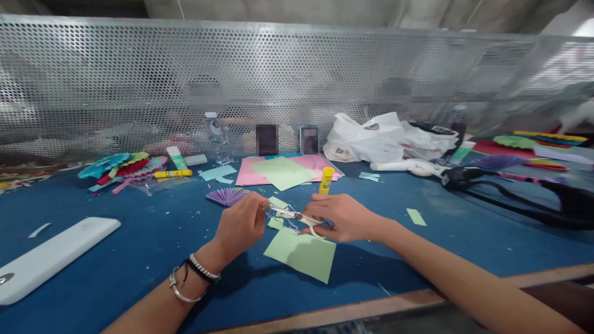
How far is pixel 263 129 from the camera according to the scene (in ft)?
1.908

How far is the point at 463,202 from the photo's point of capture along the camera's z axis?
0.435 meters

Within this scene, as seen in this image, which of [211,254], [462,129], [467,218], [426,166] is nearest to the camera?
[211,254]

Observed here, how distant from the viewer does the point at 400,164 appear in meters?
0.573

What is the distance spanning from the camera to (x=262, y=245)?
280mm

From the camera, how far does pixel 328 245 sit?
0.970ft

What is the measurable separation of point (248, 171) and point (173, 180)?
227mm

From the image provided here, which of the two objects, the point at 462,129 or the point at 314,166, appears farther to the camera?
the point at 462,129

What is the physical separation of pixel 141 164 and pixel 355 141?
2.295ft

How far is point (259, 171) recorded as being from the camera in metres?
0.529

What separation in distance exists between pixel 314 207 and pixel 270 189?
0.704ft

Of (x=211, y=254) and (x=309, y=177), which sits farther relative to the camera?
(x=309, y=177)

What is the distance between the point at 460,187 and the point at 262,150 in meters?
0.609

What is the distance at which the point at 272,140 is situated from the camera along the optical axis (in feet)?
2.054

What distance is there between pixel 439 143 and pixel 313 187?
0.511 m

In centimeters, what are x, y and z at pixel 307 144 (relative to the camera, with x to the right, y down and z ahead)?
(4.1, -12.0, 64.5)

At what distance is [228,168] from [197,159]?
12.7 centimetres

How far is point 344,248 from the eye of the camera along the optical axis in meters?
0.291

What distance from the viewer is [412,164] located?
0.575 meters

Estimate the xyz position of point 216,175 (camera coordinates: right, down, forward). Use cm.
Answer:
(-26.2, 3.5, 49.4)

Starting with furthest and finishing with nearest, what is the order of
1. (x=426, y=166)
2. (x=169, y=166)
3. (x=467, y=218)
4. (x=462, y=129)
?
1. (x=462, y=129)
2. (x=426, y=166)
3. (x=169, y=166)
4. (x=467, y=218)

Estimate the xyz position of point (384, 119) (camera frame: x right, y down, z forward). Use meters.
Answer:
(0.264, -0.194, 0.522)

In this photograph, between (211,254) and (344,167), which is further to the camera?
(344,167)
